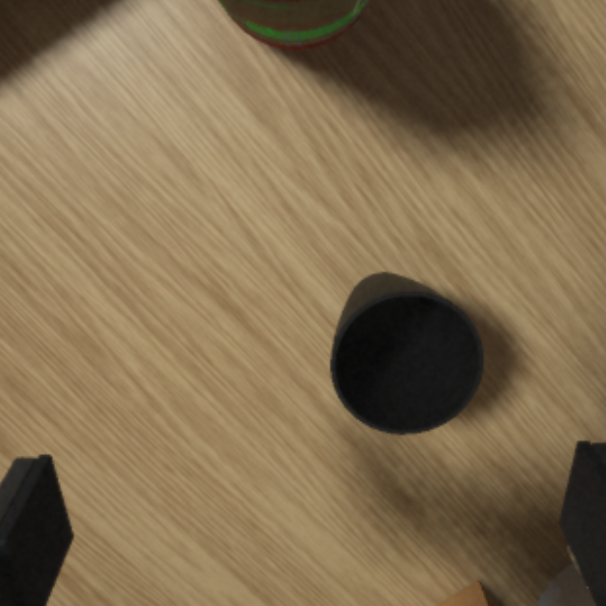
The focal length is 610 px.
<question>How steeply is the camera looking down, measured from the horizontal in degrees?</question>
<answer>Around 73°.</answer>
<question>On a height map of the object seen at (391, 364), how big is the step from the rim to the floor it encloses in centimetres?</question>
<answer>Around 5.7 cm.</answer>
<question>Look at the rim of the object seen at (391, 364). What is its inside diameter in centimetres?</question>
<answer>Around 4.7 cm.</answer>
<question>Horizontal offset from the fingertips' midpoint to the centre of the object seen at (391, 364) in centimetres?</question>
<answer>Around 3.1 cm.</answer>
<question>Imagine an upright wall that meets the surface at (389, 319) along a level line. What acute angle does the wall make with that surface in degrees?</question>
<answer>Around 90°.</answer>
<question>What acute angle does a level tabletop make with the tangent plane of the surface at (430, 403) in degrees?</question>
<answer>Around 83°.</answer>
